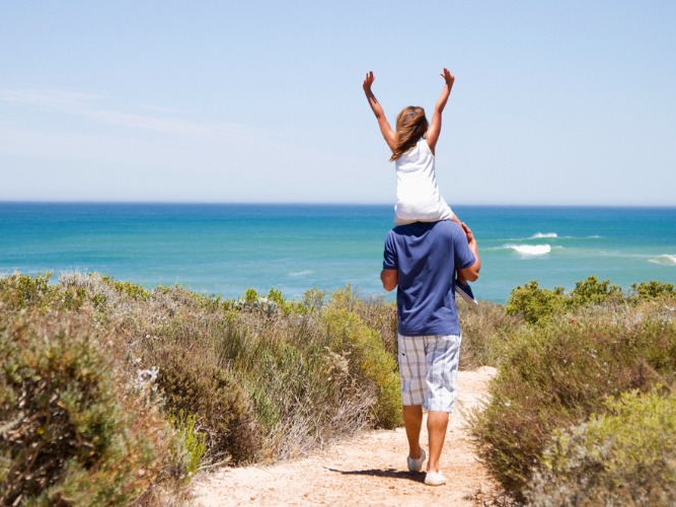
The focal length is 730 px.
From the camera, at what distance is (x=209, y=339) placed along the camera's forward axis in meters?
6.48

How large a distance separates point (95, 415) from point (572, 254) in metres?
66.2

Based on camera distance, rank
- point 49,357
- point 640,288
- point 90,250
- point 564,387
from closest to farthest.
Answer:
1. point 49,357
2. point 564,387
3. point 640,288
4. point 90,250

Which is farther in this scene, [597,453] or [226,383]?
[226,383]

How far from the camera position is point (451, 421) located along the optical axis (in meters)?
7.97

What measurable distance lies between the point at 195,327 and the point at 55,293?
5.82ft

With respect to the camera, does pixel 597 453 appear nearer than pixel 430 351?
Yes

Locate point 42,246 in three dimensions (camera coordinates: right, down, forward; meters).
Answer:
(-26.32, -0.58, 64.83)

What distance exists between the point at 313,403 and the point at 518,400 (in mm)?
2533

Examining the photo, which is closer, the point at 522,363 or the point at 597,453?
the point at 597,453

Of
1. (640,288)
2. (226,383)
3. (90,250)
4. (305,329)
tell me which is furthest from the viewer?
(90,250)

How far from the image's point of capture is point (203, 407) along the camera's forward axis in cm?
544

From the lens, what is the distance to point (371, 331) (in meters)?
8.16

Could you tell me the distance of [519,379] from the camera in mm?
4944

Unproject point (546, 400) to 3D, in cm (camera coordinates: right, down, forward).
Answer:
(129, 91, 449)

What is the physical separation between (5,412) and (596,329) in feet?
12.9

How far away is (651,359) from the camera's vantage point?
4.60 meters

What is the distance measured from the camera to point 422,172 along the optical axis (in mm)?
5121

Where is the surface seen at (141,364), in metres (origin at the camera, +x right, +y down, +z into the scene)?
(-1.37, 0.77, 5.07)

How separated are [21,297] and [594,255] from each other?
62911 mm

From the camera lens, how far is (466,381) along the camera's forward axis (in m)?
10.8

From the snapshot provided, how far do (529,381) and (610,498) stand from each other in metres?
1.69

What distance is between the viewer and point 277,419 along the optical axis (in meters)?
6.16
